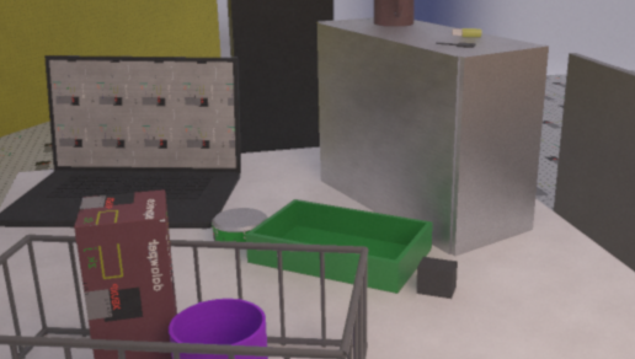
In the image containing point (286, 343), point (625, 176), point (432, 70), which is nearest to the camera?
point (286, 343)

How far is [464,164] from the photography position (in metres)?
0.989

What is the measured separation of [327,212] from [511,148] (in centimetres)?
30.2

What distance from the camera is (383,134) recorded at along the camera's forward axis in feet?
3.711

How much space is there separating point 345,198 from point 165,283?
61.3cm

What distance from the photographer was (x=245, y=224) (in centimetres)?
108.3

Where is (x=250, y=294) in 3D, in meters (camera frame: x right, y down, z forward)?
(-0.088, 0.153, 0.954)

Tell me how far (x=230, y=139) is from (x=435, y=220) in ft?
1.560

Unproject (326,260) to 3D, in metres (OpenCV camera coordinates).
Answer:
(0.013, 0.111, 0.974)

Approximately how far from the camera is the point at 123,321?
27.11 inches

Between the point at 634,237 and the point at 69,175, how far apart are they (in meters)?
1.139

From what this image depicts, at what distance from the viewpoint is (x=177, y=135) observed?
4.477ft

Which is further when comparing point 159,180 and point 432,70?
point 159,180

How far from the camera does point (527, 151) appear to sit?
105.1 cm

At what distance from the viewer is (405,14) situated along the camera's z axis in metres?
1.192

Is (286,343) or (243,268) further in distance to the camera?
(243,268)

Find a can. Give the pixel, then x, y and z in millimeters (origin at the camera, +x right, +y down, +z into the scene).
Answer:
[235,224], at (-122, 68, 1084)

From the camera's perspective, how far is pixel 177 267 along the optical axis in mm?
1035

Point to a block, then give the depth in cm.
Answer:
(437, 277), 91.8 cm
